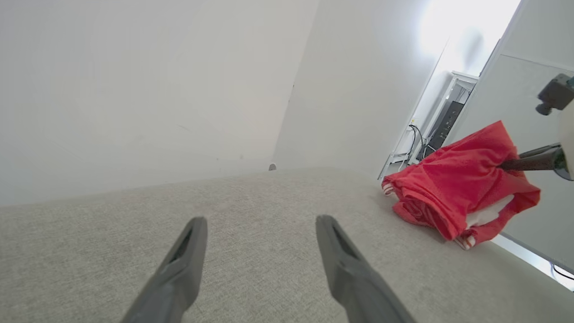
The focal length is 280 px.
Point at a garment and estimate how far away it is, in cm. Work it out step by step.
Location: (456, 183)
Edges: (440, 148), (487, 240)
Size in the image = √((487 − 440)² + (240 − 148)²) = 103 px
Actual size ≈ 13.9 cm
Depth = focal length × actual size ÷ size in the image = 280 × 13.9 ÷ 103 = 37.8 cm
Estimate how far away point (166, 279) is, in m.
0.077
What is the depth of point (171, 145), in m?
0.474
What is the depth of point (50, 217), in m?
0.215
